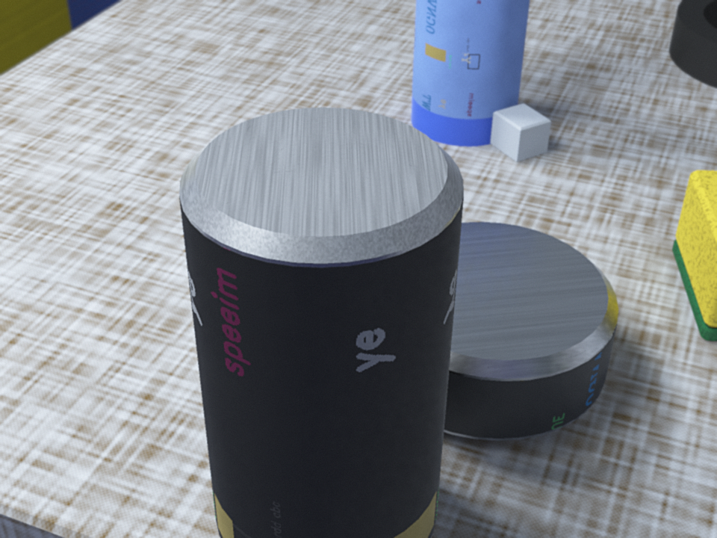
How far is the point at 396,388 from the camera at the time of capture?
23.4 cm

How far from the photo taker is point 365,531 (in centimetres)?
26.0

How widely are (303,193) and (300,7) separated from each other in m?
0.431

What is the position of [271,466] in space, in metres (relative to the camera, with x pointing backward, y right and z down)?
(-0.246, -0.021, 0.049)

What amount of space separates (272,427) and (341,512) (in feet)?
0.109

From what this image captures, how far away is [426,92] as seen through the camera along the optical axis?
1.575ft

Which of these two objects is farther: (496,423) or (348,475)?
(496,423)

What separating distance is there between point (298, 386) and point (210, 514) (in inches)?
3.71

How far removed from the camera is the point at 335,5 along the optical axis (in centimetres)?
63.0

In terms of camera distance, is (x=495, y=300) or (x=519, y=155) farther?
(x=519, y=155)

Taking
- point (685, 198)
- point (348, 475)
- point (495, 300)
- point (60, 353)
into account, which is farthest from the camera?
point (685, 198)

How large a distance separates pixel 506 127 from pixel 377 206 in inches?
10.59

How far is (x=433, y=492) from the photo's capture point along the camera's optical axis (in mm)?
278

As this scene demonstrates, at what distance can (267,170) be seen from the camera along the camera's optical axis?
0.229 meters

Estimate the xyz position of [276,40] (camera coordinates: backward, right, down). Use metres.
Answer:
(-0.585, -0.048, -0.133)

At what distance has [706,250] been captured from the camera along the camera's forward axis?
36.8cm

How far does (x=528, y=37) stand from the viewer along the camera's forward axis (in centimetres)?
59.2

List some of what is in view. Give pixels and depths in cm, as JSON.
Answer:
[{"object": "block", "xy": [520, 132], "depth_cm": 46.4}]
